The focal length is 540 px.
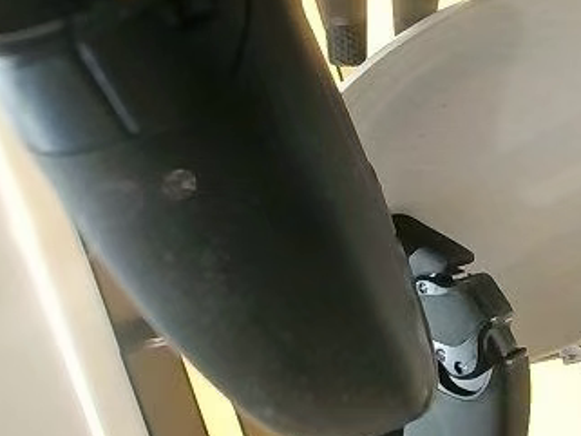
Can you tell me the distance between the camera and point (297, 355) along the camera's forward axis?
0.08m

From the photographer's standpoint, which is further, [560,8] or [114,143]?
[560,8]

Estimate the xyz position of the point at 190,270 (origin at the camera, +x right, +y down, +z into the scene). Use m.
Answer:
(-0.011, 0.006, 0.068)

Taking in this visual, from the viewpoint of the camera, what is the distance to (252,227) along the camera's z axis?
0.215 ft

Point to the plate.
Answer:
(574, 163)

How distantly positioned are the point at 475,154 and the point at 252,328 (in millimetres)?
148

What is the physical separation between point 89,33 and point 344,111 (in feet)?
0.10

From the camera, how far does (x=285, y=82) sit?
6.0 centimetres

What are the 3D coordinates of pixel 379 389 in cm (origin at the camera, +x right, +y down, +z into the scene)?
(1.4, 2.6, 8.7)

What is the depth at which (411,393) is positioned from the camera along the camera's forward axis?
91 millimetres

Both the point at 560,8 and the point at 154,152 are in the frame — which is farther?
the point at 560,8

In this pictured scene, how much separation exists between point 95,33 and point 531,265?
258 mm

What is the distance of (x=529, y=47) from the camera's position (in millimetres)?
148

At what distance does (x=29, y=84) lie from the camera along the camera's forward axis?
0.178 feet

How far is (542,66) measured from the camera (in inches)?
6.26

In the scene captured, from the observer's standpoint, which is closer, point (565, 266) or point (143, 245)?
point (143, 245)

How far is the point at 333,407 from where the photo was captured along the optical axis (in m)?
0.09

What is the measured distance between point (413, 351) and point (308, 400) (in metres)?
0.02
